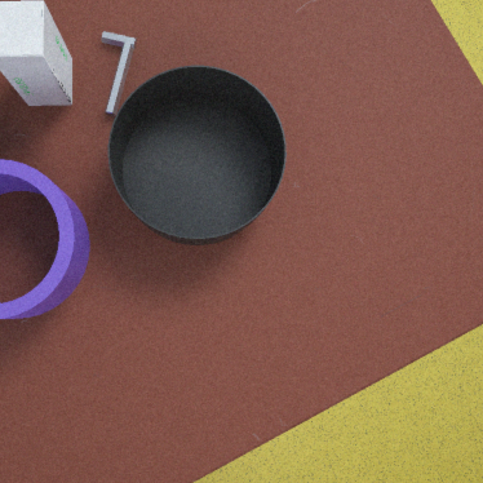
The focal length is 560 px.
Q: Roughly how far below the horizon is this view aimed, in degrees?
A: 82°
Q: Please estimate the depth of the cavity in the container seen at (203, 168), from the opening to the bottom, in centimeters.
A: 5 cm
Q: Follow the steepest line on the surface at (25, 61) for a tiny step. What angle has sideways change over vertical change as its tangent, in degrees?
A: 2°
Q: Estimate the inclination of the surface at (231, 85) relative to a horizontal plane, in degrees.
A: 88°
